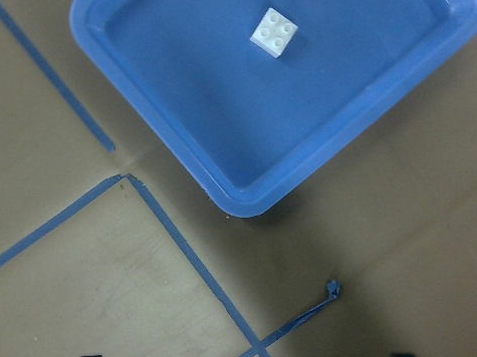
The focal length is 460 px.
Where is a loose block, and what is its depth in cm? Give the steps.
Location: (273, 30)
Opposite edges: (263, 49), (284, 17)
Size in pixels = √((284 − 263)² + (49 − 17)²) = 38 px
Actual size ≈ 3.6 cm
Depth = focal length × actual size / size in pixels = 460 × 3.6 / 38 = 43.6 cm
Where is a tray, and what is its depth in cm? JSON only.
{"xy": [140, 101], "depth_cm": 43.1}
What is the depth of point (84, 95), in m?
0.47
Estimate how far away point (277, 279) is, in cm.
50.2
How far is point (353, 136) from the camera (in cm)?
45.4
